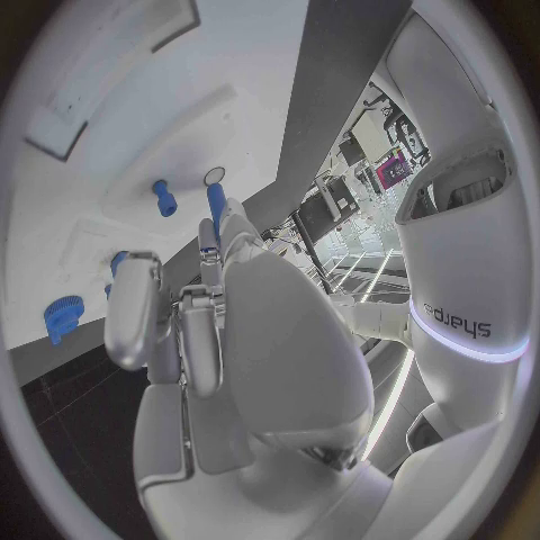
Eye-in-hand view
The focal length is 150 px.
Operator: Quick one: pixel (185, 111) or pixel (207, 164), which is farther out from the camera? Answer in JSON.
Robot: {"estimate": "pixel (207, 164)"}
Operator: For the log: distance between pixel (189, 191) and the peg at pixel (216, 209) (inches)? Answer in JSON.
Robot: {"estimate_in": 1.2}
